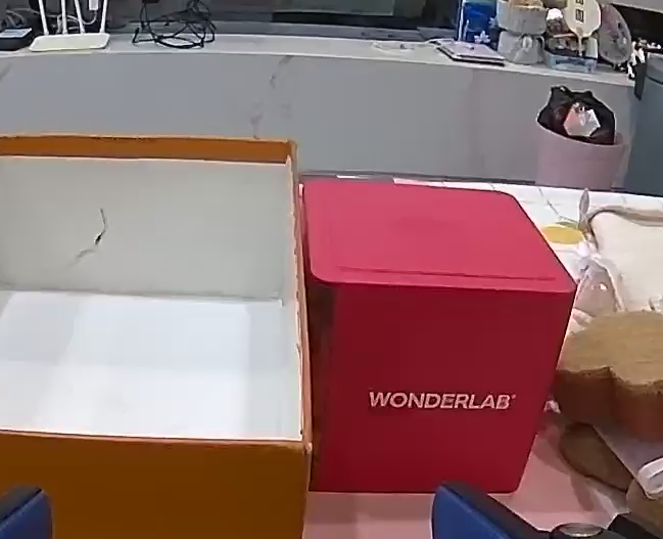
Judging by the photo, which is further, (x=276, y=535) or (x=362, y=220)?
(x=362, y=220)

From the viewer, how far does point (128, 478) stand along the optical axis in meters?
0.217

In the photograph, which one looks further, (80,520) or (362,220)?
(362,220)

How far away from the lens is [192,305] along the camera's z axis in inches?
18.82

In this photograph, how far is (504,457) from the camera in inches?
13.49

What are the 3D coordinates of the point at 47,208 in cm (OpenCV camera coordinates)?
(-17.7, -4.0, 45.3)

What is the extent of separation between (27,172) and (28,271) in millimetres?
68

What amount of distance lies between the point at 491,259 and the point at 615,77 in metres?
1.774

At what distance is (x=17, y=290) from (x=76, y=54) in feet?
4.353

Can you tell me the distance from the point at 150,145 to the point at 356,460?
22.9 cm

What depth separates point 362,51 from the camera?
5.881ft

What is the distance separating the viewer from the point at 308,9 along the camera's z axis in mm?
1920

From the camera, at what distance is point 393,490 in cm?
34.9

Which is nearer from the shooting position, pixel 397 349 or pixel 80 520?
pixel 80 520

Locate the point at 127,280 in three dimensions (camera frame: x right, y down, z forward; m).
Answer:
(-0.131, 0.007, 0.479)

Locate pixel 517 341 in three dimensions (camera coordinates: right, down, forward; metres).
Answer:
(0.078, 0.029, 0.311)

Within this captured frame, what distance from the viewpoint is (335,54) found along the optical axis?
1746 millimetres

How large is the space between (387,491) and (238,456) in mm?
152

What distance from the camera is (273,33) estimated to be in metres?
1.874

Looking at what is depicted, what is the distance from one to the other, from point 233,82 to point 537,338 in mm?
1518

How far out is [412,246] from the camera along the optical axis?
12.72 inches
